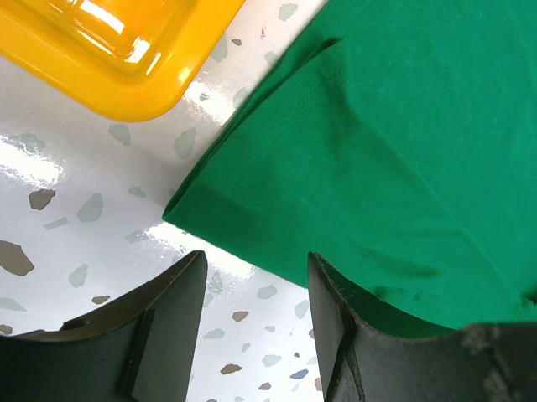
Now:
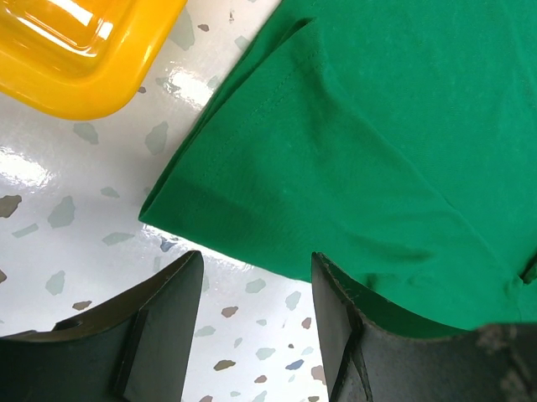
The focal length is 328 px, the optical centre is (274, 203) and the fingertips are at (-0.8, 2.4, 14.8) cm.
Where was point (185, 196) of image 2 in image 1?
[208, 199]
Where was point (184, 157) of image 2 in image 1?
[210, 162]
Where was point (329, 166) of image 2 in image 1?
[346, 179]
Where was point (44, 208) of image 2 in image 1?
[74, 203]
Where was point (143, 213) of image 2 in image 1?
[168, 213]
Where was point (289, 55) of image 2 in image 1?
[315, 71]
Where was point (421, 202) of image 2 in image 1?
[433, 220]
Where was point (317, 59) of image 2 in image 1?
[343, 76]
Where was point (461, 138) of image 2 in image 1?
[474, 160]
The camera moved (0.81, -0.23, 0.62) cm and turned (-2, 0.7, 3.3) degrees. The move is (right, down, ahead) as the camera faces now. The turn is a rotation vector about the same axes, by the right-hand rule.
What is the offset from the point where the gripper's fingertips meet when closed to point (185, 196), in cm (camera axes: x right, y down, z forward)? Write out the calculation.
Same point in image 1: (208, 199)
Lens distortion: small
With the camera's turn undone = (208, 199) rotated by (2, -0.7, -3.3) degrees = (203, 191)
Parallax in x = 203 - 185 = 18 px
Pixels from centre = 203 - 274 = -71 px
Depth = (focal length * move right - pixels from centre * move ahead) / parallax = (328 * 0.81 - (-71) * 0.62) / 18 = (265.68 - (-44.02)) / 18 = 309.7 / 18 = 17.2 cm
Right of the camera = (x - centre x) * depth / focal length = (185 - 274) * 17.2 / 328 = -4.7 cm
Down from the camera = (y - centre y) * depth / focal length = (196 - 203) * 17.2 / 328 = -0.4 cm
Offset = (right, down, depth) - fingertips = (-4.7, -0.4, 17.2) - (-0.8, 2.4, 14.8) = (-3.9, -2.8, 2.4) cm
Between the fingers? no
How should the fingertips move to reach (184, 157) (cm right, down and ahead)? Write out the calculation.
Same point in image 1: (210, 162)
Lens distortion: small
With the camera's turn undone = (210, 162) rotated by (2, -0.7, -3.3) degrees = (203, 154)
Parallax in x = 203 - 184 = 19 px
Pixels from centre = 203 - 274 = -71 px
Depth = (focal length * move right - pixels from centre * move ahead) / parallax = (328 * 0.81 - (-71) * 0.62) / 19 = (265.68 - (-44.02)) / 19 = 309.7 / 19 = 16.3 cm
Right of the camera = (x - centre x) * depth / focal length = (184 - 274) * 16.3 / 328 = -4.5 cm
Down from the camera = (y - centre y) * depth / focal length = (157 - 203) * 16.3 / 328 = -2.3 cm
Offset = (right, down, depth) - fingertips = (-4.5, -2.3, 16.3) - (-0.8, 2.4, 14.8) = (-3.7, -4.7, 1.5) cm
Between the fingers? no
